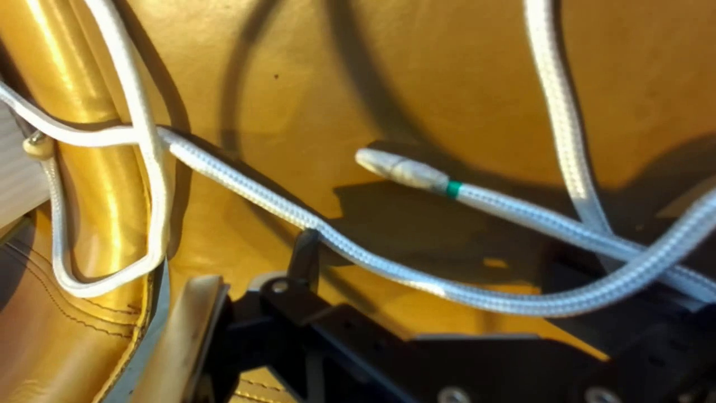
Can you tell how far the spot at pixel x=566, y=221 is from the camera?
0.12 m.

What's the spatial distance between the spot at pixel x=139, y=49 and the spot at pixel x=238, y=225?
0.08 m.

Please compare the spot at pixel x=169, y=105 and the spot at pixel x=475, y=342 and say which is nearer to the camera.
The spot at pixel x=475, y=342.

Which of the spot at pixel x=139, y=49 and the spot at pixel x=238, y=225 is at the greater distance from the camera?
The spot at pixel x=238, y=225.

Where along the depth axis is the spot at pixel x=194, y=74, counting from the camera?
0.14 m.

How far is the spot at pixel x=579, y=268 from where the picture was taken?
0.12 m.

